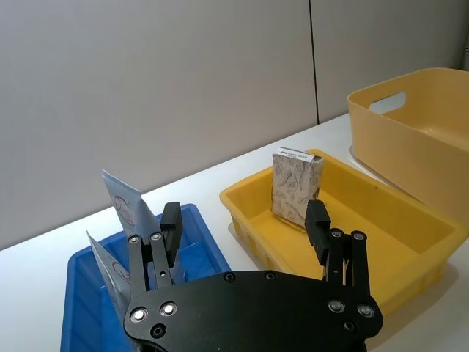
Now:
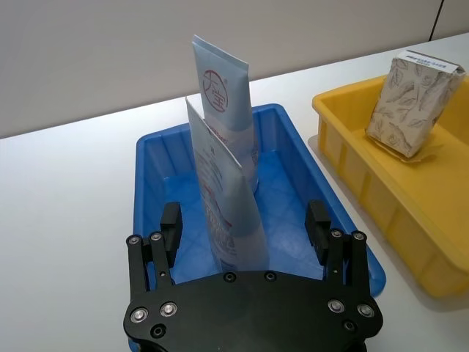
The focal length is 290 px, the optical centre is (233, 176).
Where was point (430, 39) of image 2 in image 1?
[318, 122]
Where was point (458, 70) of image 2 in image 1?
[315, 159]
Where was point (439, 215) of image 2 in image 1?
hidden
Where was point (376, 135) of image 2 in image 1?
[279, 213]
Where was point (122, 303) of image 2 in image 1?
out of view
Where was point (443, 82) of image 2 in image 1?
[308, 168]
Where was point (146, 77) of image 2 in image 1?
[79, 194]
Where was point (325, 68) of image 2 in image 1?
[239, 159]
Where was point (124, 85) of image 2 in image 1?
[59, 205]
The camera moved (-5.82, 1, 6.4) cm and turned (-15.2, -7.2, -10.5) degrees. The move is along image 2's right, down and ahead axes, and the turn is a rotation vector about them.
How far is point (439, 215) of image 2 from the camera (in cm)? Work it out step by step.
In image 1: hidden, so can't triangulate
Estimated depth: about 30.4 cm
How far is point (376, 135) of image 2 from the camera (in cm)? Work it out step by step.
In image 1: (279, 213)
Lens distortion: small
Without the rotation = (279, 213) rotated by (15.2, 7.2, 10.5) degrees = (317, 147)
Shift in x = 317 - 376 = -59 px
Pixels from centre = 317 - 233 = 84 px
Depth = (focal length * move right - pixels from centre * move ahead) / shift = (290 * (-5.82) - 84 * 6.4) / (-59) = (-1687.8 - 537.6) / (-59) = -2225.4 / (-59) = 37.7 cm
